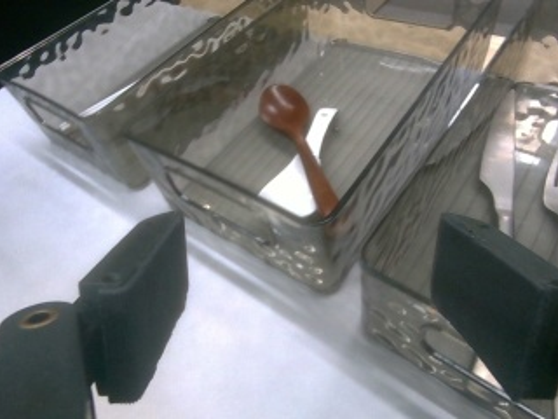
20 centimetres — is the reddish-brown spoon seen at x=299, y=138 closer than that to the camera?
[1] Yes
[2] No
2
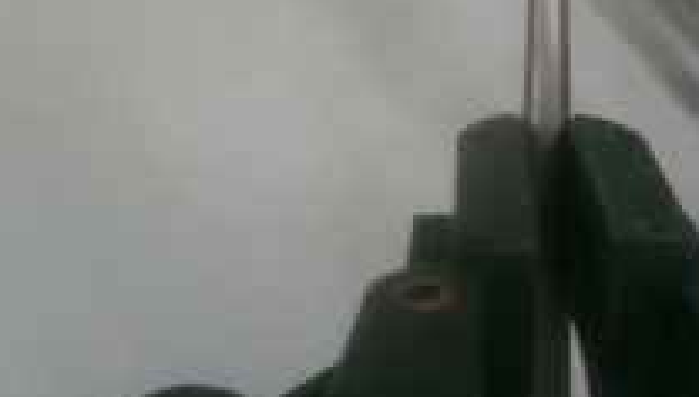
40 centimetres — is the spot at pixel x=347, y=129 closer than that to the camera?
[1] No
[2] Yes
2
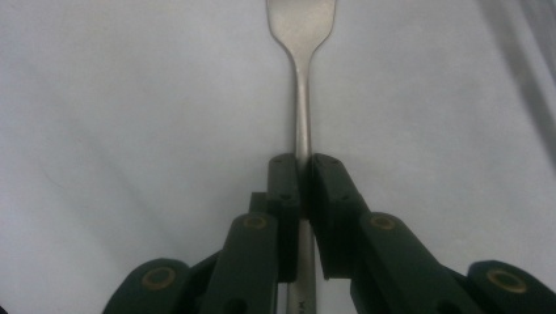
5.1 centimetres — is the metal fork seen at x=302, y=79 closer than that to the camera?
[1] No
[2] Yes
1
